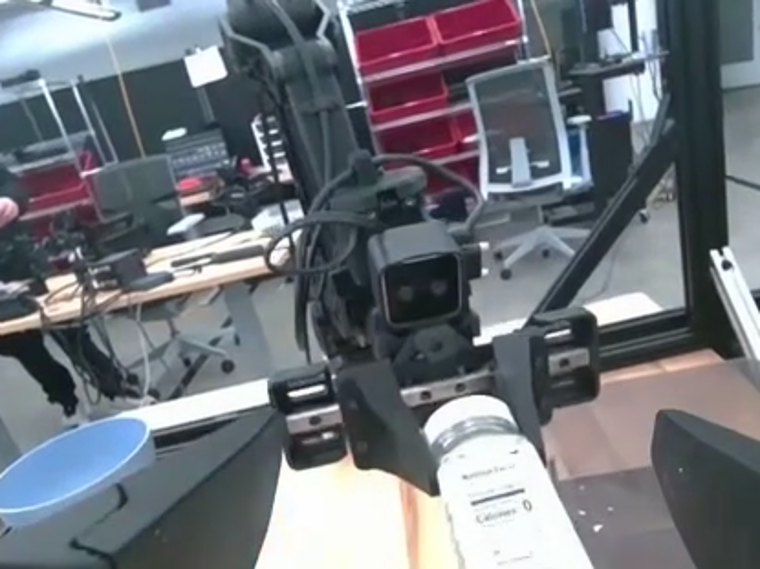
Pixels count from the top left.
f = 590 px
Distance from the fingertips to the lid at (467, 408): 12.7 cm.
